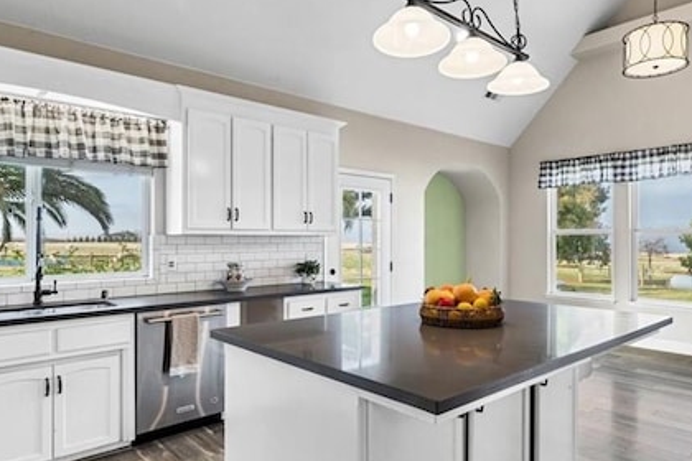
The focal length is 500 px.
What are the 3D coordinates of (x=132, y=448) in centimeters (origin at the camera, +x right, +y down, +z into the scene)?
(-130, 134, 315)

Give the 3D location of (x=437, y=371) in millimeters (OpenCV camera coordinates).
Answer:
(272, 414, 1455)

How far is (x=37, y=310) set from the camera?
3127mm

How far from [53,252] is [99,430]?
1.29 metres

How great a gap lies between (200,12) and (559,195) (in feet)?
16.3

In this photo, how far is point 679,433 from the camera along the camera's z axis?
3.17 metres

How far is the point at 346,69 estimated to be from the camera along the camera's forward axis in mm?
4660

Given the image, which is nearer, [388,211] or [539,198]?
[388,211]

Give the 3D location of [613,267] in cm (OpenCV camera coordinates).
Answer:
(326, 45, 589)

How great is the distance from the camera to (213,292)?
4.00 m

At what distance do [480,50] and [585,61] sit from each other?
4626 mm

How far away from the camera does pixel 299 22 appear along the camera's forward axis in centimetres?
404

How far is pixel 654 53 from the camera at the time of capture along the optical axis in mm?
2656

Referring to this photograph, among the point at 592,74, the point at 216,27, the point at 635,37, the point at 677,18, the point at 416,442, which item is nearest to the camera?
the point at 416,442

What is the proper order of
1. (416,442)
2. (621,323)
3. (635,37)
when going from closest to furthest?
(416,442), (621,323), (635,37)

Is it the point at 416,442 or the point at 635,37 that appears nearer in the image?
the point at 416,442

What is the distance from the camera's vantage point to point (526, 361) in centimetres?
154

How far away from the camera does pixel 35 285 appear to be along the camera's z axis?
3358mm

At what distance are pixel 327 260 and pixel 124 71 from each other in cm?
238

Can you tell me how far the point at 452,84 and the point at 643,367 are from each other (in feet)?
11.4

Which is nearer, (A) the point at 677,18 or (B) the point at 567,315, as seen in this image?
(B) the point at 567,315

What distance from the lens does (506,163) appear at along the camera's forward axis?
272 inches

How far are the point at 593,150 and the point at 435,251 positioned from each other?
240 centimetres
